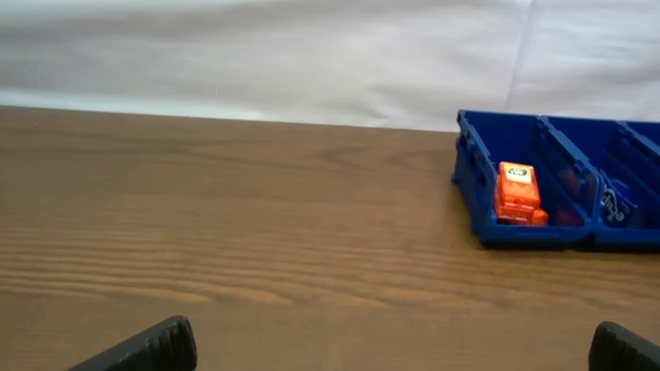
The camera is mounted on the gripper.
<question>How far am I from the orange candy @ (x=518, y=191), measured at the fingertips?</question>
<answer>About 34 cm.</answer>
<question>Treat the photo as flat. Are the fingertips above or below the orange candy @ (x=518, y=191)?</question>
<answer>Below.</answer>
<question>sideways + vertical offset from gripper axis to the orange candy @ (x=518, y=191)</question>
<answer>Right by 11 cm, then down by 10 cm.</answer>
